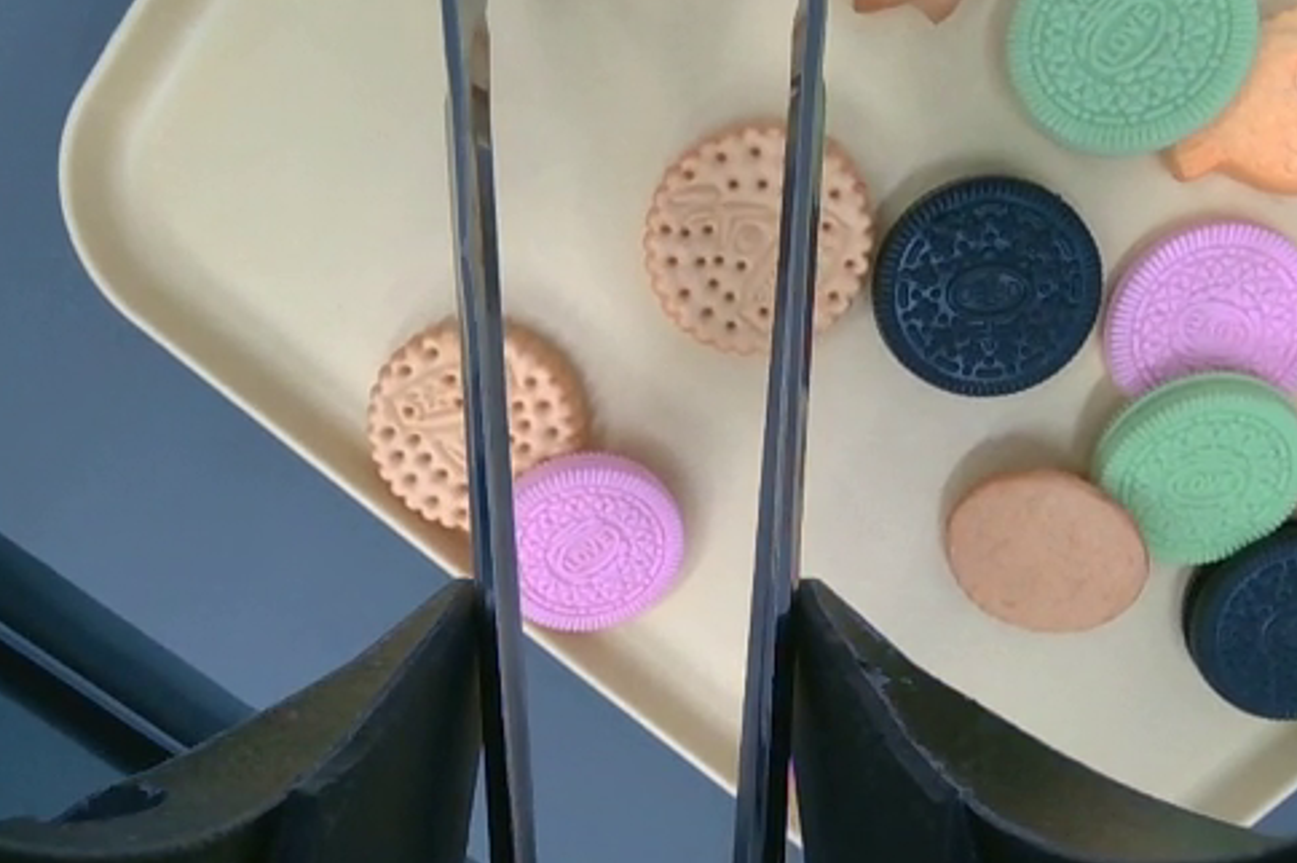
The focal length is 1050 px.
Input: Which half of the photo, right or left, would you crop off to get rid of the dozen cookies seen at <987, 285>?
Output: Right
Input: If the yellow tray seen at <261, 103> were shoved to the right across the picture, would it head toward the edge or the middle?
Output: The middle
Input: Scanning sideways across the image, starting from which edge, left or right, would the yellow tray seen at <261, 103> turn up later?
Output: Right
